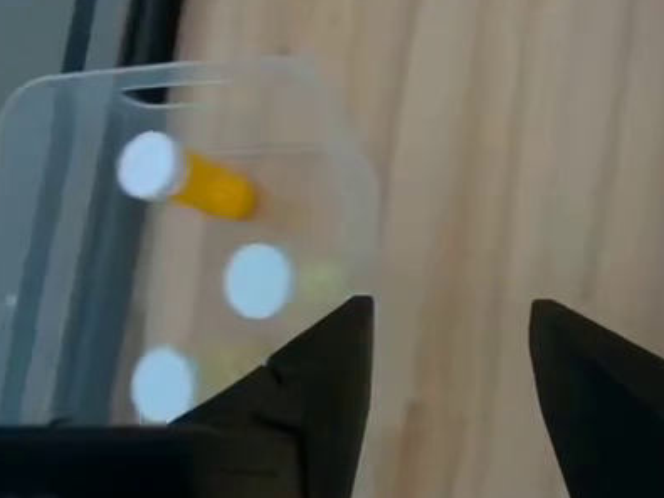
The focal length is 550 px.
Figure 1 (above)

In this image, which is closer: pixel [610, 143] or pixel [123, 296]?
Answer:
Pixel [610, 143].
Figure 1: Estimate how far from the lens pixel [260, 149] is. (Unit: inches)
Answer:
Roughly 10.5 inches from the viewpoint.
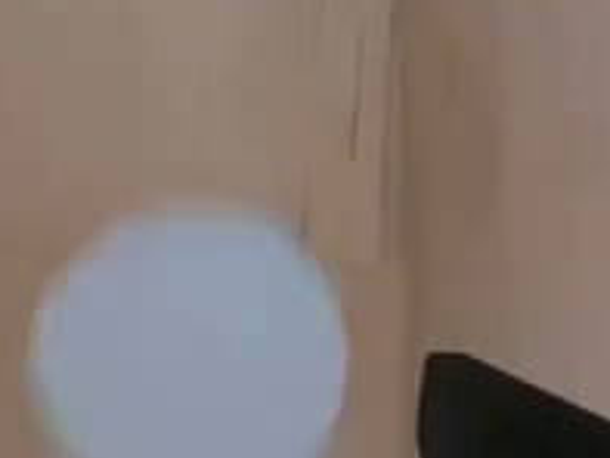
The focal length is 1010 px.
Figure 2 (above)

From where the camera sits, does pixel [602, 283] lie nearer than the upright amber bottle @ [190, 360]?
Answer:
no
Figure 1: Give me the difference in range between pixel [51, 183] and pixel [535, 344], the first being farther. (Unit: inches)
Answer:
by 6.0 inches
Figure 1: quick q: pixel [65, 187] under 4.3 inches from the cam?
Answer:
no
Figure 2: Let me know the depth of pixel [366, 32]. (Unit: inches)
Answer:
It's roughly 8.3 inches from the lens.
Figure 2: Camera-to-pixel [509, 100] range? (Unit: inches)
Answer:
About 8.5 inches.
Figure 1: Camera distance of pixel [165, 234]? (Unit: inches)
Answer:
Pixel [165, 234] sits about 11.2 inches away.
